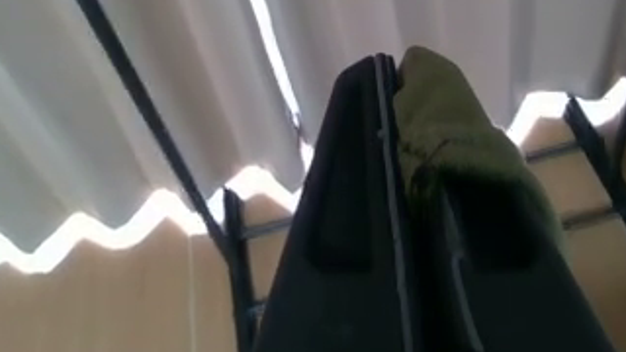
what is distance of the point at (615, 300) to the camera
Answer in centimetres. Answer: 111.4 centimeters
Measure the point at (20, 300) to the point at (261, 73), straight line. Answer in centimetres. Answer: 71.9 centimeters
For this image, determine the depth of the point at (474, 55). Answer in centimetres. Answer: 117.3 centimeters
